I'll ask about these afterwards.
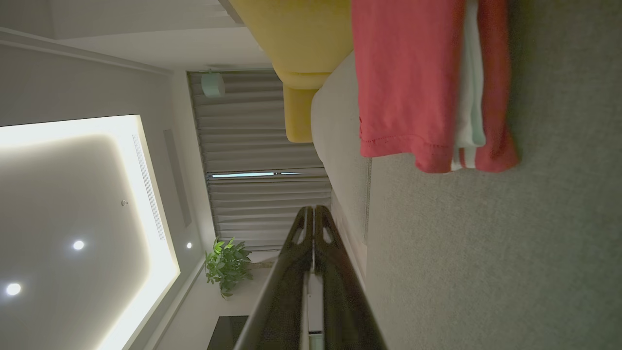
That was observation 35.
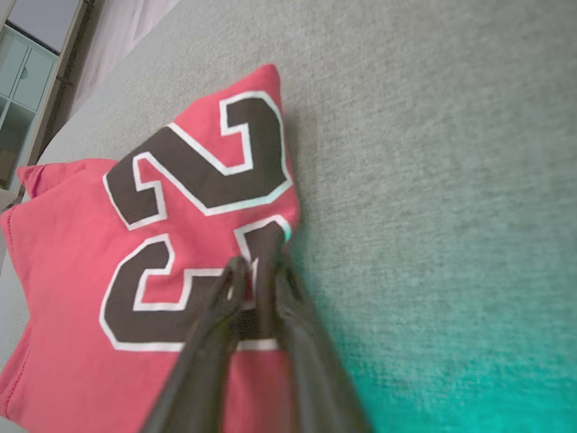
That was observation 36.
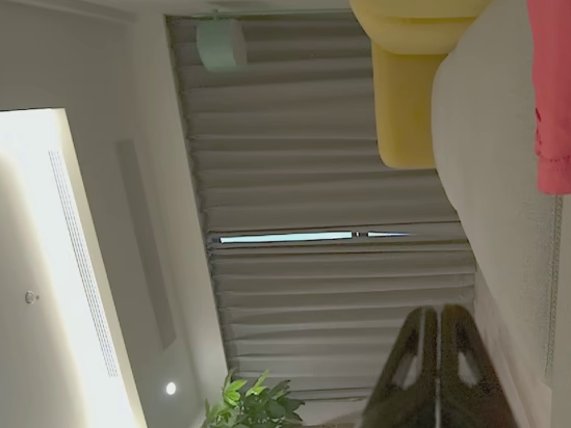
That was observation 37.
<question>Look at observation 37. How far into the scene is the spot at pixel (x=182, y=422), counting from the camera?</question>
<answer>4.21 metres</answer>
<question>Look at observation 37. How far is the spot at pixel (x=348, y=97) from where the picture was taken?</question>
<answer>3.68 metres</answer>
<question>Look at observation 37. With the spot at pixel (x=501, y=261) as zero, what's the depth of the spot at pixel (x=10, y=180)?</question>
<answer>2.20 metres</answer>
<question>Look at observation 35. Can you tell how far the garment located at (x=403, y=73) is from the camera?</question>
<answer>0.16 metres</answer>
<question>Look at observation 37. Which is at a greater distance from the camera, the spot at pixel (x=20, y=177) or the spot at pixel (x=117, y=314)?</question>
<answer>The spot at pixel (x=117, y=314)</answer>
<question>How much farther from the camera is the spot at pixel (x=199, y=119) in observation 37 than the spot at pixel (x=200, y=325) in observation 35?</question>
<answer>1.07 metres</answer>
